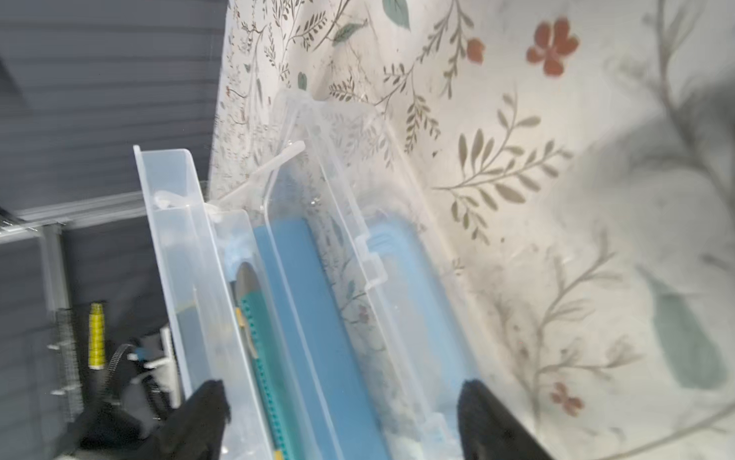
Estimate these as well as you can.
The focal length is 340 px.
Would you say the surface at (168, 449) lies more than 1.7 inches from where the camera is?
Yep.
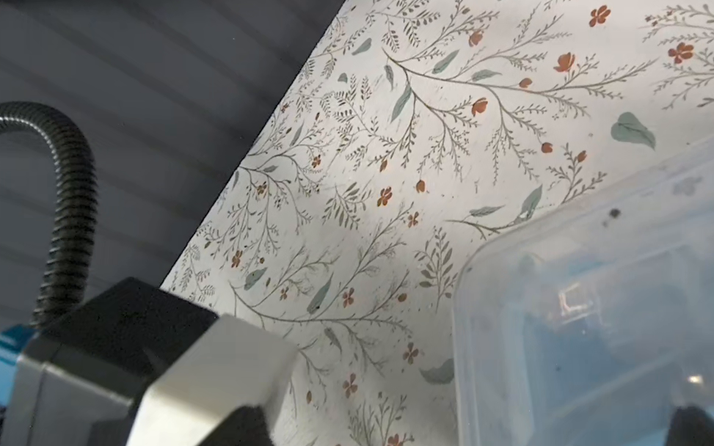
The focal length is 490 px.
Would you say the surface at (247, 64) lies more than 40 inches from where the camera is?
Nope.
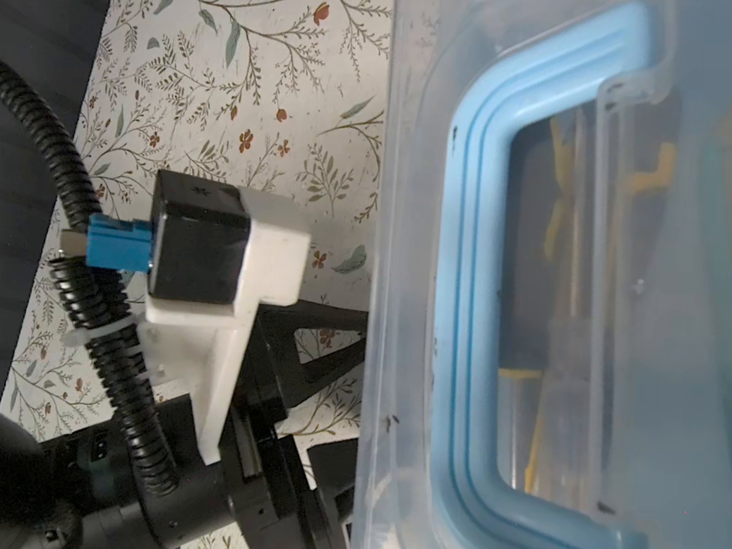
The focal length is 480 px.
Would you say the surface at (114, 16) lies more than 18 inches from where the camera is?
Yep.
